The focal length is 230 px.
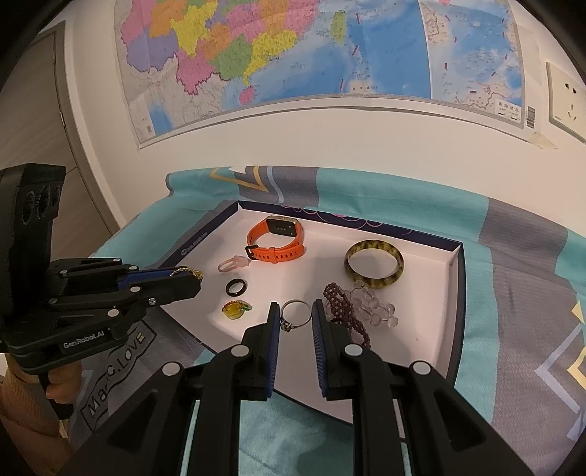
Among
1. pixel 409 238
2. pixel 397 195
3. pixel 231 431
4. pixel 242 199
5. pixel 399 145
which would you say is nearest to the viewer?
pixel 231 431

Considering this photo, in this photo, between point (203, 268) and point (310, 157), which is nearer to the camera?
point (203, 268)

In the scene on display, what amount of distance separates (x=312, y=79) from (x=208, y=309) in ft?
1.042

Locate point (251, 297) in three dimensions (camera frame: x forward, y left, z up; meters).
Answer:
(0.216, 0.043, -0.044)

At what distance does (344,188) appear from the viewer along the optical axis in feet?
1.015

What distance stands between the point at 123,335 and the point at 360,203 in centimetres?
31.1

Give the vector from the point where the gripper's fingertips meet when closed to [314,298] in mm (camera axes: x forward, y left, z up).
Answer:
(74, -17, -6)

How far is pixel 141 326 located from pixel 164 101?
19.51 inches

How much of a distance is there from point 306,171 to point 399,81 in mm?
196

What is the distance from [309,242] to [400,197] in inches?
5.56

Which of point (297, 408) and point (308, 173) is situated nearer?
point (297, 408)

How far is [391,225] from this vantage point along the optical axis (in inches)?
8.56

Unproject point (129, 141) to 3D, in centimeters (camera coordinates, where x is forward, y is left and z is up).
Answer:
(55.7, 58.2, 39.3)

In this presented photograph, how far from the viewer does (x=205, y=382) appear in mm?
60

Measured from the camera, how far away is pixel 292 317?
0.192 metres

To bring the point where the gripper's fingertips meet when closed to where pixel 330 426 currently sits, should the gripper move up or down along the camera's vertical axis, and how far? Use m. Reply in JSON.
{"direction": "down", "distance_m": 0.082}

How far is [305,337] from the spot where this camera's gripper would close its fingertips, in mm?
57

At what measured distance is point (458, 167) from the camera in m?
0.218

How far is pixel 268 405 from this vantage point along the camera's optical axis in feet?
0.449

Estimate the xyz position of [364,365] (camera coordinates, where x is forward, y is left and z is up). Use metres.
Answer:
(0.069, -0.025, -0.039)

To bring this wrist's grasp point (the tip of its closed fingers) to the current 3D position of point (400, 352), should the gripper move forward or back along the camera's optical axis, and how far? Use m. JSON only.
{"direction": "forward", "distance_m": 0.020}

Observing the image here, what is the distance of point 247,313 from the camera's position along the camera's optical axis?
202 mm

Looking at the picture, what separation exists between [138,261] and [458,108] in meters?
0.500

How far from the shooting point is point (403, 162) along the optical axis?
259 millimetres

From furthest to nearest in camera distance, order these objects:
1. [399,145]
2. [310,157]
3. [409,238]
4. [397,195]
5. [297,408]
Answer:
[310,157] > [397,195] > [399,145] > [409,238] > [297,408]

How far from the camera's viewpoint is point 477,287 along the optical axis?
0.170 metres

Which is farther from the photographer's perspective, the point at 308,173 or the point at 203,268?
the point at 308,173
